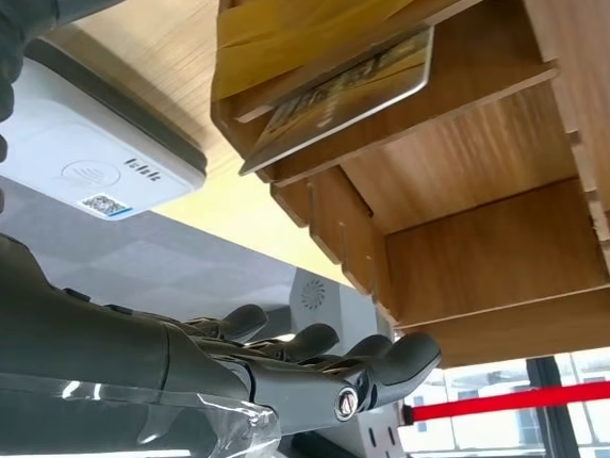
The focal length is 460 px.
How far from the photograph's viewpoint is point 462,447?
370.3 centimetres

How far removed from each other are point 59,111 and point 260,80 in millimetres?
110

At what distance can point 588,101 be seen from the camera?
175mm

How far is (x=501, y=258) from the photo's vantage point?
0.208m

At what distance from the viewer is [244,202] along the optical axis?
14.05 inches

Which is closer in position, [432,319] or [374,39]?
[374,39]

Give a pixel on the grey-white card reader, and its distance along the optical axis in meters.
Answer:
(92,152), 0.237 meters

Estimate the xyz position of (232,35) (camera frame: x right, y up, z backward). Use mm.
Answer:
(-26, 69, -163)

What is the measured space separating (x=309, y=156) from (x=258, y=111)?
0.025 m

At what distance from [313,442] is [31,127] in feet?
3.997

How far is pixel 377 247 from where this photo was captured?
0.237 m

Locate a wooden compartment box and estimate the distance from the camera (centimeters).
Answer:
(501, 184), 21.2 centimeters

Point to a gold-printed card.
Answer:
[342, 90]

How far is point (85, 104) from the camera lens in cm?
21.2

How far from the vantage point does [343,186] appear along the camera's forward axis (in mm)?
224

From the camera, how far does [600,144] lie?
0.614 ft

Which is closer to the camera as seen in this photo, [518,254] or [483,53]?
[483,53]

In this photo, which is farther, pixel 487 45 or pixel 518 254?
pixel 518 254

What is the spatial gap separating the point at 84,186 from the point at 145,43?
0.321ft

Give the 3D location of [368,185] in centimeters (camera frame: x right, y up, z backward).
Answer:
(3.2, 2.1, -22.6)
